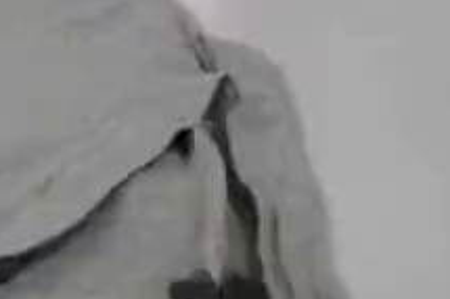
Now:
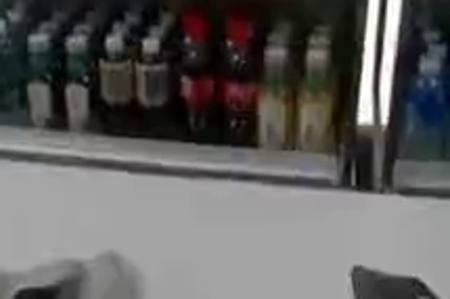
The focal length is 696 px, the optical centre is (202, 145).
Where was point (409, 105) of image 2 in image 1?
out of view
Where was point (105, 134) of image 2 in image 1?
out of view
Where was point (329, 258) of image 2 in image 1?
out of view
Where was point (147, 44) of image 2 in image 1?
out of view
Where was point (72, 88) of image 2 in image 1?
out of view
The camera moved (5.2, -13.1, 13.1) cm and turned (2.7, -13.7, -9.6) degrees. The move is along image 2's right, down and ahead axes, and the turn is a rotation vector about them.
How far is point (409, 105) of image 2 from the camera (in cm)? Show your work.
Match in image 1: out of view, so can't triangulate
Depth ≈ 112.0 cm
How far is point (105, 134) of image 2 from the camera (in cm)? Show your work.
Match in image 1: out of view, so can't triangulate
Depth ≈ 129.0 cm
